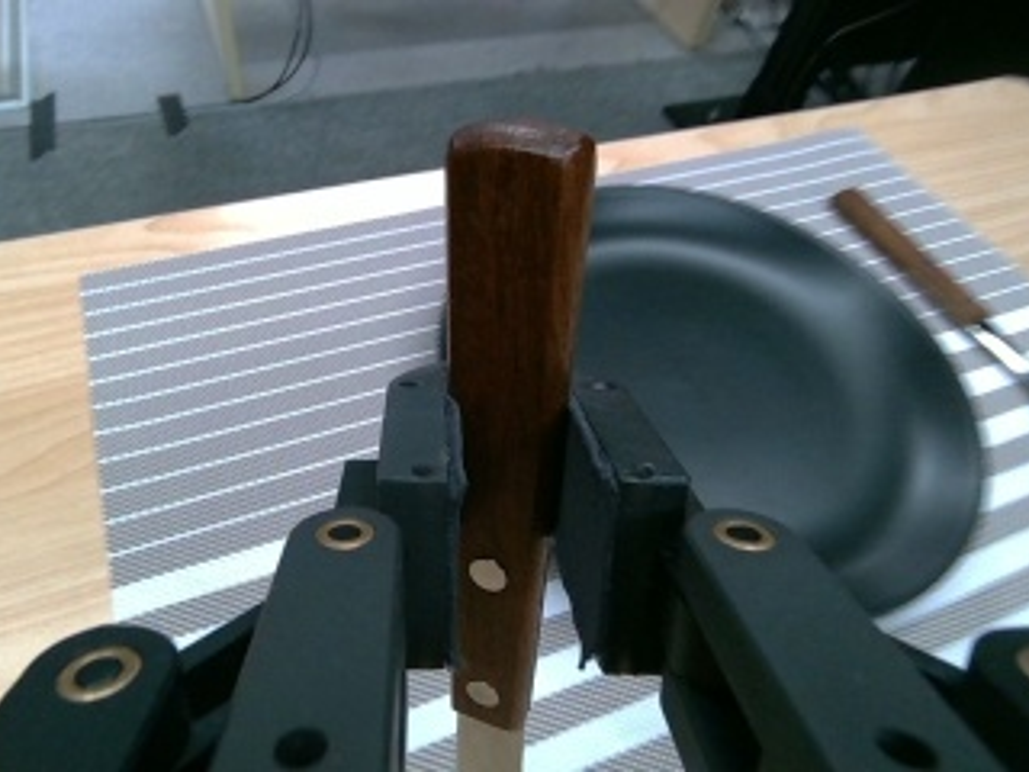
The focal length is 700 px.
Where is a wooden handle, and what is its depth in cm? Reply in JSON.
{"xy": [963, 310], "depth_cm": 32.9}
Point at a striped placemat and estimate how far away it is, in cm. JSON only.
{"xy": [252, 339], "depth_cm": 29.8}
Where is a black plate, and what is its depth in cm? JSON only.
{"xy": [789, 377], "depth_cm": 29.7}
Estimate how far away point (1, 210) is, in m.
1.280
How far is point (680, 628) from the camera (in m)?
0.073
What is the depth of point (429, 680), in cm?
22.2
